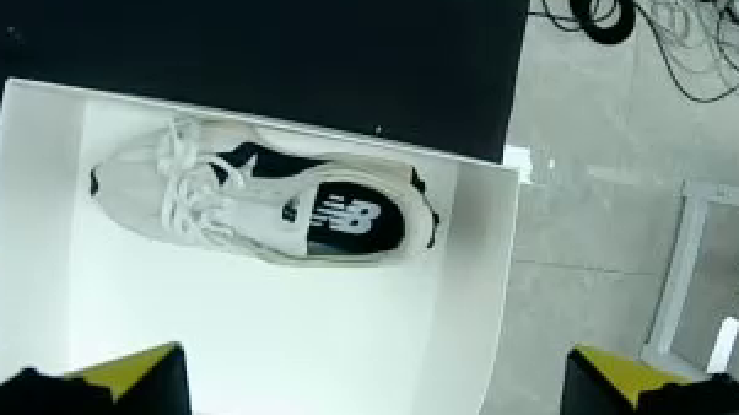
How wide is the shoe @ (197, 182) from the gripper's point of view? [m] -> 0.084
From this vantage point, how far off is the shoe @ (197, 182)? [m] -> 0.383
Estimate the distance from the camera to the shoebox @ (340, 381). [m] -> 0.482
